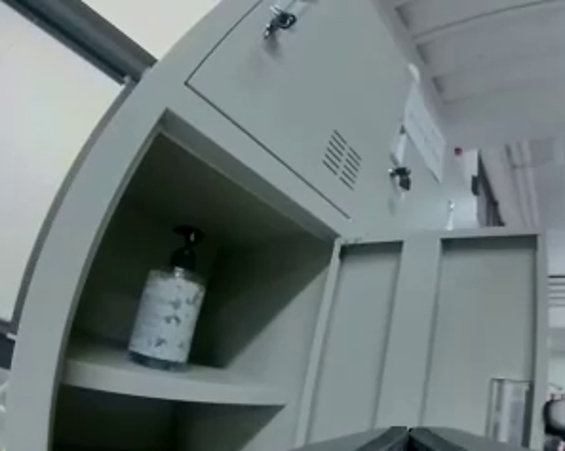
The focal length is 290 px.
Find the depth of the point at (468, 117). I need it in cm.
155.9
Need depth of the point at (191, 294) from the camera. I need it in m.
0.360
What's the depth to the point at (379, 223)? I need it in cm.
44.5
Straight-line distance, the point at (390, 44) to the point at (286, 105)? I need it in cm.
37.3
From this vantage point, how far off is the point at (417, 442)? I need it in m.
0.074
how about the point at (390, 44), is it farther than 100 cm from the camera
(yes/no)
No.
